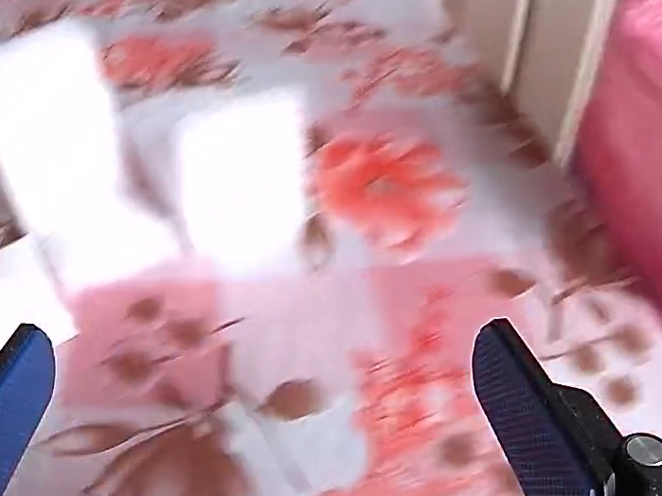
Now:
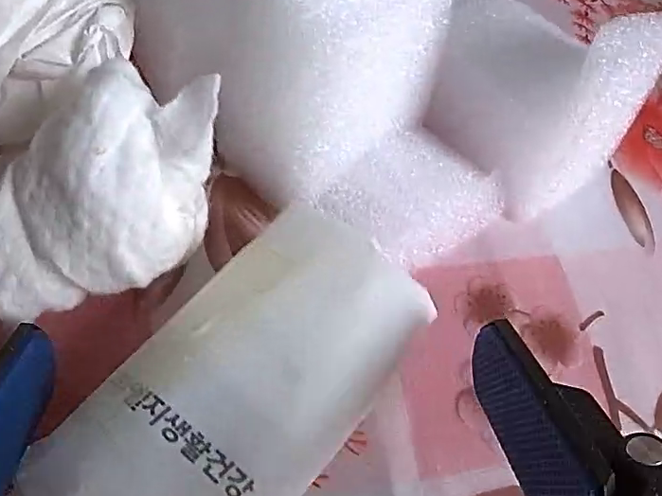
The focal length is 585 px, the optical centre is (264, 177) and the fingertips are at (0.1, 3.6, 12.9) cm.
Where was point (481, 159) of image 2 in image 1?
[167, 212]
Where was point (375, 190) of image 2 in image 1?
[75, 233]
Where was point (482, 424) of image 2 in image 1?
[107, 383]
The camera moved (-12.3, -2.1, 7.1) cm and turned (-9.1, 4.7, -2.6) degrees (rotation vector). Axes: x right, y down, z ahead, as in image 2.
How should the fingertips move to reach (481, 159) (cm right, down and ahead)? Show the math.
Same point in image 1: (167, 212)
Lens distortion: small
Without the rotation = (167, 212) rotated by (9.1, -4.7, 2.6) degrees = (117, 113)
Shift in x = 117 - 481 = -364 px
Pixels from centre = 117 - 264 = -147 px
Depth = (focal length · move right - pixels from centre · move ahead) / shift = (585 · (-12.3) - (-147) · 7.1) / (-364) = (-7195.5 - (-1043.7)) / (-364) = -6151.8 / (-364) = 16.9 cm
Right of the camera ≈ 6.6 cm
Down from the camera ≈ -0.5 cm
Offset = (right, down, depth) - fingertips = (6.6, -0.5, 16.9) - (0.1, 3.6, 12.9) = (6.5, -4.1, 4.0) cm
Is that point where the fingertips would close? no
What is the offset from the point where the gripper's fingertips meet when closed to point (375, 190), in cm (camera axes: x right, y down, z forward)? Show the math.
Same point in image 1: (75, 233)
Lens distortion: small
Without the rotation = (75, 233) rotated by (9.1, -4.7, 2.6) degrees = (20, 130)
Shift in x = 20 - 375 = -355 px
Pixels from centre = 20 - 264 = -244 px
Depth = (focal length · move right - pixels from centre · move ahead) / shift = (585 · (-12.3) - (-244) · 7.1) / (-355) = (-7195.5 - (-1732.4)) / (-355) = -5463.1 / (-355) = 15.4 cm
Right of the camera = (x - centre x) · depth / focal length = (375 - 264) · 15.4 / 585 = 2.9 cm
Down from the camera = (y - centre y) · depth / focal length = (190 - 177) · 15.4 / 585 = 0.3 cm
Offset = (right, down, depth) - fingertips = (2.9, 0.3, 15.4) - (0.1, 3.6, 12.9) = (2.8, -3.3, 2.5) cm
Is that point where the fingertips would close? no
